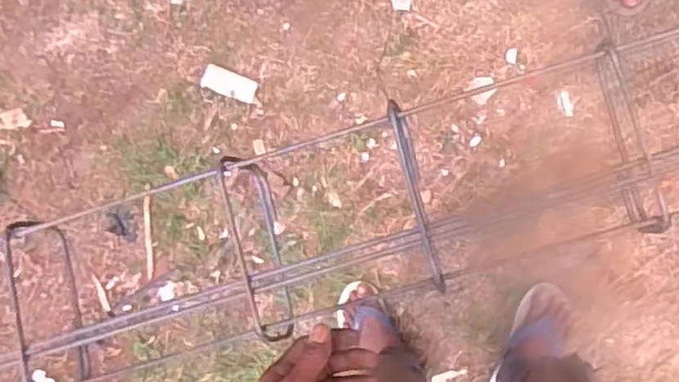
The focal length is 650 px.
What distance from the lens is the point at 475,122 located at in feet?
4.28

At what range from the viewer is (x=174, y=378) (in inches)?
55.30

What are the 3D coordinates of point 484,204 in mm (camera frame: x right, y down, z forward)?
(291, 26, 1279)

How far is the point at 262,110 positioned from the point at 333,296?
16.63 inches

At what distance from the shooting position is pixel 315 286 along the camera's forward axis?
53.06 inches

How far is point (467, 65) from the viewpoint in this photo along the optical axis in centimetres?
131.1

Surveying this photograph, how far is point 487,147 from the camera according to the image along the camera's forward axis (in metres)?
1.30

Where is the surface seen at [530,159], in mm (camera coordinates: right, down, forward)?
(378, -62, 1254)

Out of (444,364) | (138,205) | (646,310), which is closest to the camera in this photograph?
(646,310)

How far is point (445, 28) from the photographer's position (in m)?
1.32

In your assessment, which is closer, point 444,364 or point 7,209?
point 444,364

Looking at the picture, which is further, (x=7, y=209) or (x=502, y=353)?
(x=7, y=209)

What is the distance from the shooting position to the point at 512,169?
1.27 meters

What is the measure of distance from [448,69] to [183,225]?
25.90 inches

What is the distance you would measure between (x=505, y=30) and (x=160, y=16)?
74.1cm

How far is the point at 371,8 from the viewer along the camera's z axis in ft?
4.42

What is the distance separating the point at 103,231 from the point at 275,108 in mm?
463

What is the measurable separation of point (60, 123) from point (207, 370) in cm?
63.5

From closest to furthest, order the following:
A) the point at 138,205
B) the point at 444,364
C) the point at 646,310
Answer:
1. the point at 646,310
2. the point at 444,364
3. the point at 138,205

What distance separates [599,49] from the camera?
1.23 meters

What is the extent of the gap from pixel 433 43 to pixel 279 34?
0.33m

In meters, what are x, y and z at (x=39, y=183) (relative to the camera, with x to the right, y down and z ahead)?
(-0.663, -0.015, 1.517)
